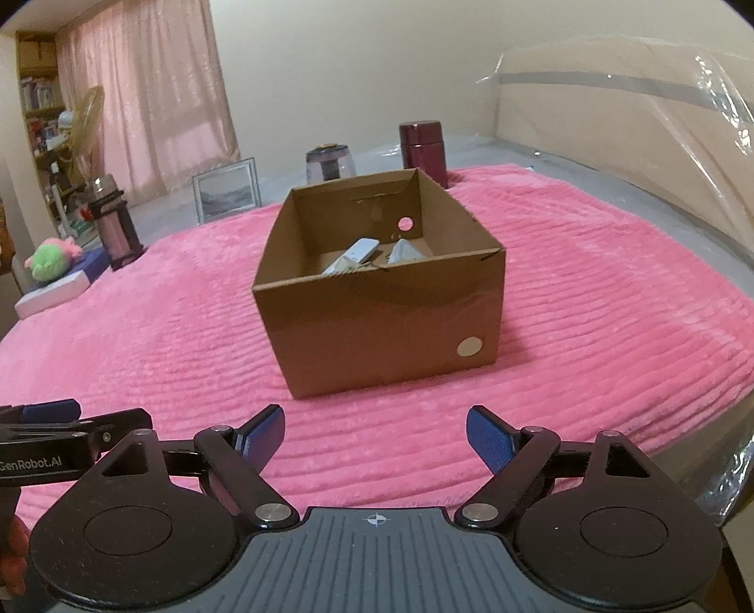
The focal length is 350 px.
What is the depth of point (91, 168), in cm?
171.5
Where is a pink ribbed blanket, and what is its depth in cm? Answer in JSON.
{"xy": [613, 293], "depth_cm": 40.1}
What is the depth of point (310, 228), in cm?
57.4
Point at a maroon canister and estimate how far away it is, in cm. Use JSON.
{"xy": [425, 148], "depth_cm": 78.4}
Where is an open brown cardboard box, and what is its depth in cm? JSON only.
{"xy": [377, 331], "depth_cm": 30.4}
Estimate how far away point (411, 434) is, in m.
0.290
